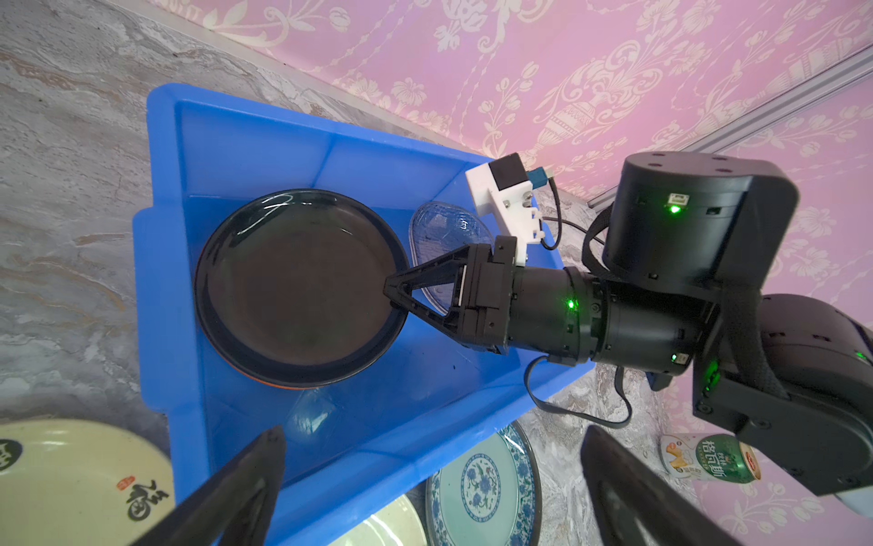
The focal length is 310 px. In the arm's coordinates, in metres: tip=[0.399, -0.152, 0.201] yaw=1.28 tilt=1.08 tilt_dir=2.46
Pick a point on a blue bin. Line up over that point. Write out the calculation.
Blue bin: at (374, 431)
Where the gripper would land: (281, 444)
Error right in the picture ~ 0.072 m
Error up in the picture ~ 0.010 m
Picture right, in the arm's axes = (cos(yaw), sin(yaw)) = (cos(1.28), sin(1.28)) = (0.287, 0.958)
Picture up, in the arm's axes = (-sin(yaw), cos(yaw)) = (-0.958, 0.287)
Move = error right * picture right + error up * picture up = 0.072 * (0.287, 0.958) + 0.010 * (-0.958, 0.287) = (0.011, 0.072) m
New position = tip + move = (0.399, -0.152) + (0.011, 0.072) = (0.410, -0.080) m
Distance to move = sqrt(0.011**2 + 0.072**2) = 0.073 m
Lined up already (within 0.02 m)? 0.073 >= 0.02, so no
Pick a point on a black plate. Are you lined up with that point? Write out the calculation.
Black plate: at (295, 228)
Where the gripper would land: (281, 444)
Error right in the picture ~ -0.030 m (measured in the arm's xy plane; from this camera angle, the point appears right of the landing spot)
Error up in the picture ~ 0.146 m
Picture right, in the arm's axes = (cos(yaw), sin(yaw)) = (cos(1.28), sin(1.28)) = (0.287, 0.958)
Picture up, in the arm's axes = (-sin(yaw), cos(yaw)) = (-0.958, 0.287)
Move = error right * picture right + error up * picture up = -0.030 * (0.287, 0.958) + 0.146 * (-0.958, 0.287) = (-0.148, 0.013) m
New position = tip + move = (0.399, -0.152) + (-0.148, 0.013) = (0.251, -0.139) m
Distance to move = sqrt((-0.148)**2 + 0.013**2) = 0.149 m
Lined up (within 0.02 m)? 0.149 >= 0.02, so no
